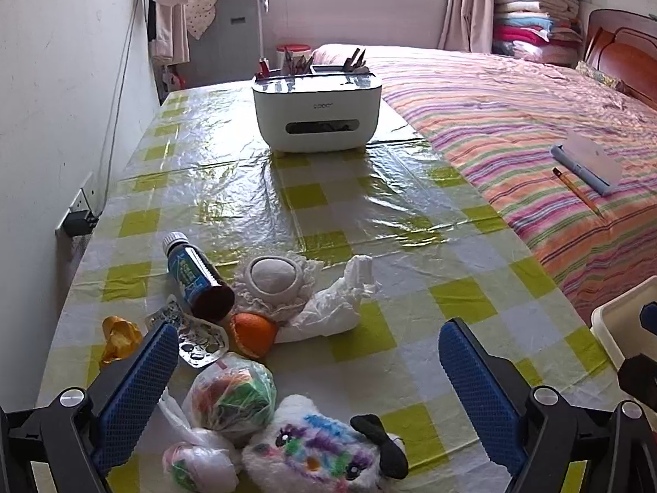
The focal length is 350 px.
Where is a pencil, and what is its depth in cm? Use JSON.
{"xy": [558, 173], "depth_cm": 49.3}
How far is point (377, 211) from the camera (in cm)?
43.8
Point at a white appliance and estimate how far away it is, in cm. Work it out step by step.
Location: (328, 110)
Endpoints: (255, 112), (379, 106)
Apparent span = √((379 − 255)² + (112 − 106)²) = 124 px
Physical span ≈ 19.1 cm
Depth = focal length × physical span ÷ apparent span = 350 × 19.1 ÷ 124 = 53.9 cm
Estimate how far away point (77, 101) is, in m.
0.711
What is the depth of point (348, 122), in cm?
51.6
